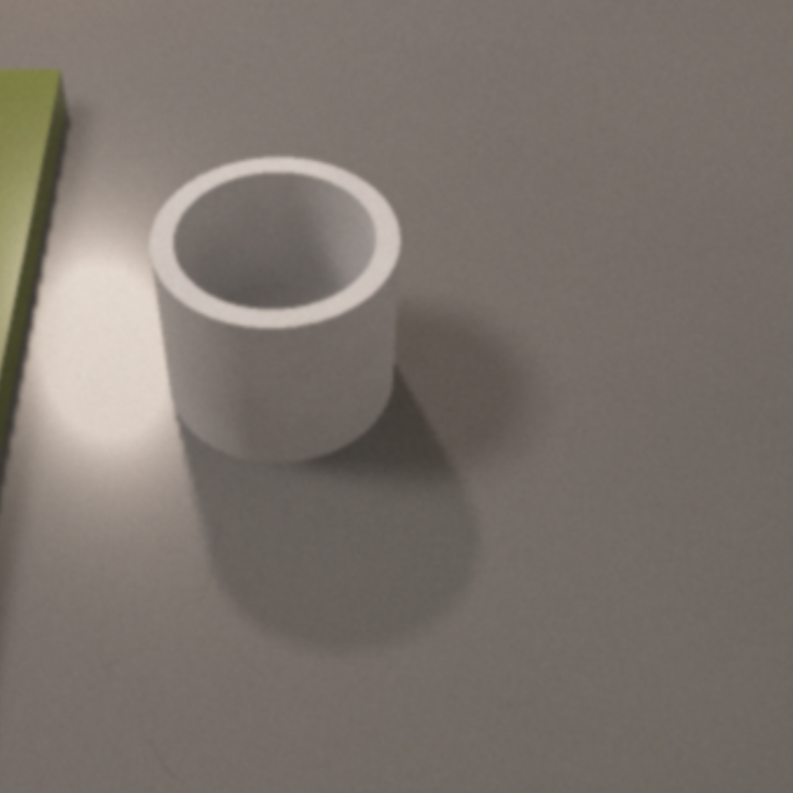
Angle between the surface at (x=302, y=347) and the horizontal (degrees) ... 90
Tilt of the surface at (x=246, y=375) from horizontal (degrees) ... 89
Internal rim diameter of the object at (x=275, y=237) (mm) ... 37
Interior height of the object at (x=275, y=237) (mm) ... 30
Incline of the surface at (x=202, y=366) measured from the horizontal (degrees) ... 89
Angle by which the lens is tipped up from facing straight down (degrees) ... 41
